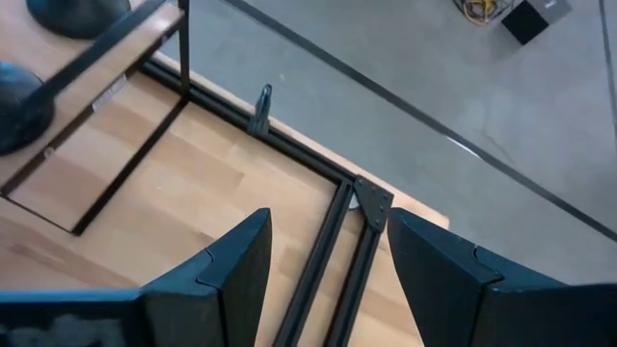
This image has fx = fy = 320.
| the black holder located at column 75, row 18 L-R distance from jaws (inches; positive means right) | -7.2 |
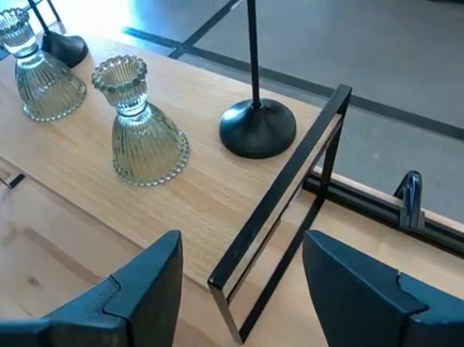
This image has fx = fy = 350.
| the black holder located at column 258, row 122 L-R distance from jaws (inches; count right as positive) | +0.9 |
